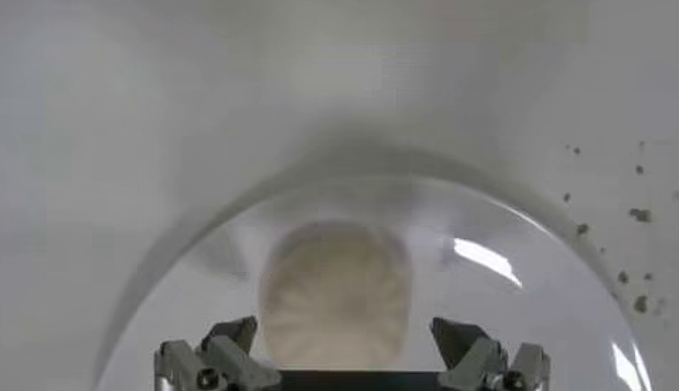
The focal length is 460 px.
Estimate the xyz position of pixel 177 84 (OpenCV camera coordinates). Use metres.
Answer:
(-0.097, -0.066, 0.275)

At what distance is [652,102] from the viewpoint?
313mm

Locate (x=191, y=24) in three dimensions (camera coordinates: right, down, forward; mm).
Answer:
(-89, -102, 280)

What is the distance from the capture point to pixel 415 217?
0.878ft

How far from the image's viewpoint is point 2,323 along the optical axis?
24.6cm

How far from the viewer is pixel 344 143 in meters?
0.283

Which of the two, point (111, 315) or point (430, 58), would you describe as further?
point (430, 58)

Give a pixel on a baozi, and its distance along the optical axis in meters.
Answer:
[334, 293], 0.260 meters

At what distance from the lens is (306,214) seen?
25.7 centimetres

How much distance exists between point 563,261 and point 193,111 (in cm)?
23.2

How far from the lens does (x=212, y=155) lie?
0.272 m

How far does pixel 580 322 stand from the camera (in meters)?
0.270

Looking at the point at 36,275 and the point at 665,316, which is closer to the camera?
the point at 36,275

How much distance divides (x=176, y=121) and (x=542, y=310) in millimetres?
244

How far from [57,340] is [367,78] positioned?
236 mm

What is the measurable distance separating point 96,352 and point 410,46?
260 mm

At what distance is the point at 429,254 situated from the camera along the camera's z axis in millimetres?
272

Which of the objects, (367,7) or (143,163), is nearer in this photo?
(143,163)
